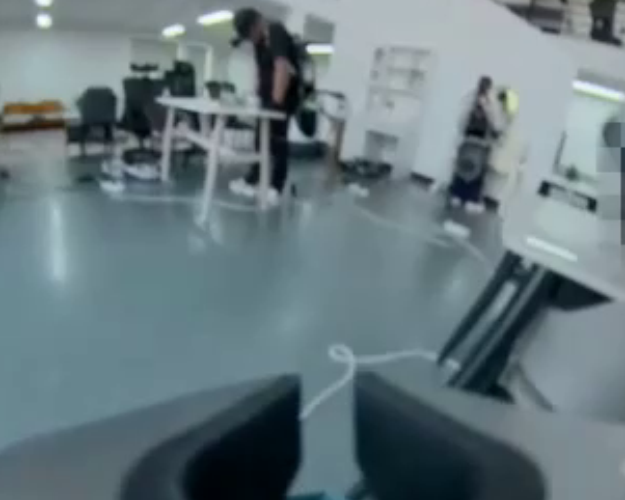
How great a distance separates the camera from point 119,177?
2.58 m

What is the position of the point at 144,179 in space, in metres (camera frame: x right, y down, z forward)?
(-1.540, -0.626, 2.621)

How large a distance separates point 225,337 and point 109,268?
2.454 ft

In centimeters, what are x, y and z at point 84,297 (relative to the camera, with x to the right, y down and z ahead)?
(-97.4, 21.6, 117.6)

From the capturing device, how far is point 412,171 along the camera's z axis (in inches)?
174.69

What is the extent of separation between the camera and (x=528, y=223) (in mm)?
481

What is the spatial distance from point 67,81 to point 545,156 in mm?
9407

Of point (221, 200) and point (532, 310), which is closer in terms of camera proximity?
point (532, 310)

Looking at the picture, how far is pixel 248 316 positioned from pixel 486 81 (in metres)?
3.43

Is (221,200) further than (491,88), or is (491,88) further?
(491,88)

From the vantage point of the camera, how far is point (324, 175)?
364.2cm

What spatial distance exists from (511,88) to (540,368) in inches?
164.67

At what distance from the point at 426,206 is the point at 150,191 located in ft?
8.70

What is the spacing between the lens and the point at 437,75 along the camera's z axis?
376.8 centimetres

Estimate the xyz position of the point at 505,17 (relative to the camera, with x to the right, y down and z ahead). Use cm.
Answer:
(244.1, -292.6, 293.5)

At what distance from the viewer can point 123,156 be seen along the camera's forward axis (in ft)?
9.05

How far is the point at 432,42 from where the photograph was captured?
362.6 cm

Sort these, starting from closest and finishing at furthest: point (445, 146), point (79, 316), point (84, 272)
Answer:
point (79, 316) < point (84, 272) < point (445, 146)

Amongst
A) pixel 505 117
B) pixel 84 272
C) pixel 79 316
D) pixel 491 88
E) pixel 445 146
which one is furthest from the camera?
pixel 445 146

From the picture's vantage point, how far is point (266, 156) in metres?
2.11

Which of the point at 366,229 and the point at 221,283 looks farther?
the point at 366,229

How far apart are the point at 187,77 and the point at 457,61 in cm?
347.0

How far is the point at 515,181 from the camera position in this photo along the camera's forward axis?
331.0cm
